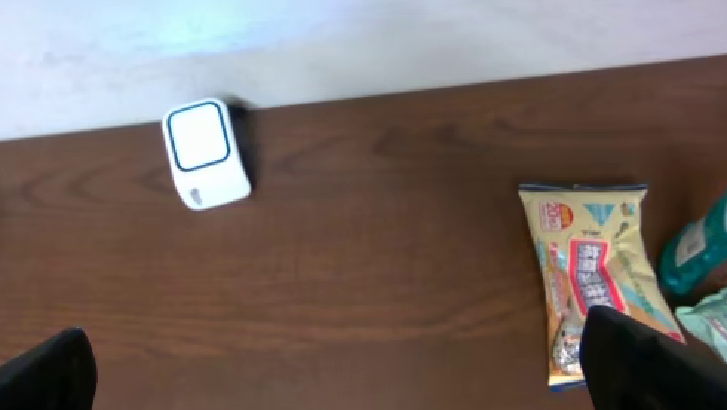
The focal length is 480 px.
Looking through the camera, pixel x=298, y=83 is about 662 millimetres away.
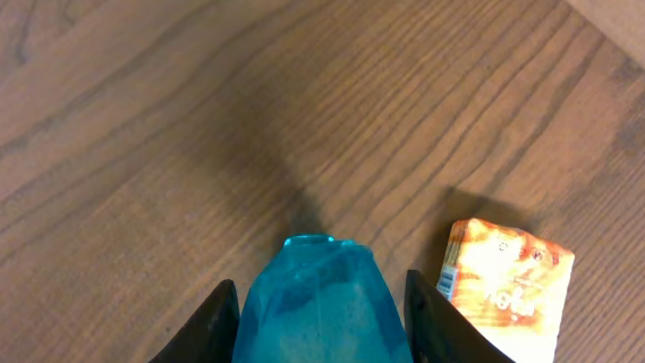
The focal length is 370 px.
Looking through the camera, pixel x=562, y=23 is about 236 millimetres away.
